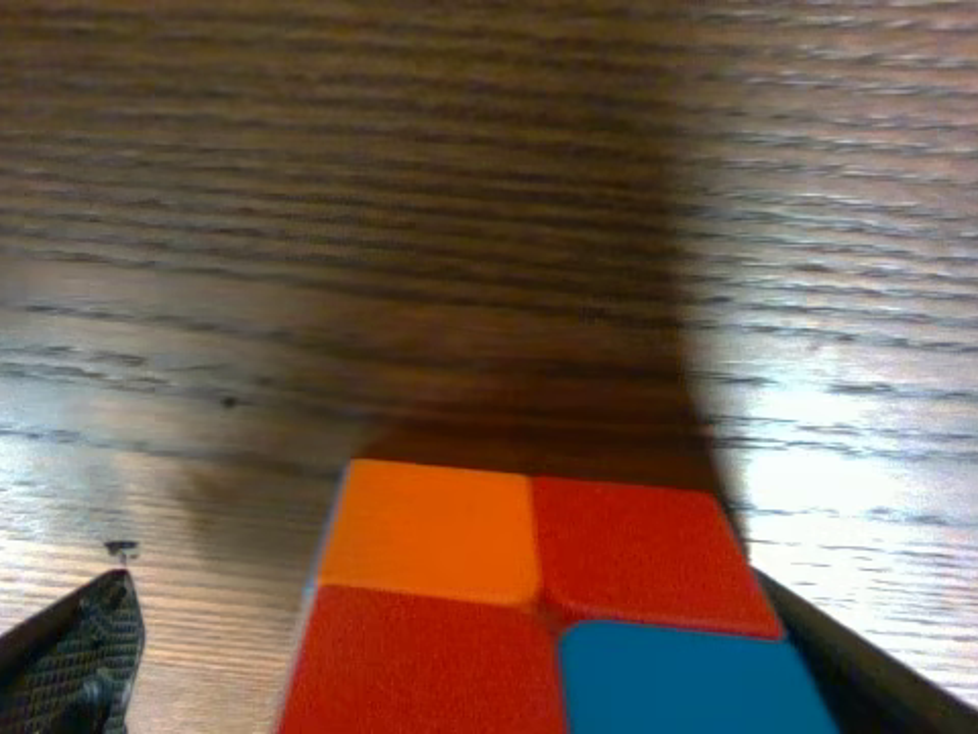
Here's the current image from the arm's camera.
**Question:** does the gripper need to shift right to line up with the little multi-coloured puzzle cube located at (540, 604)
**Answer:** Yes.

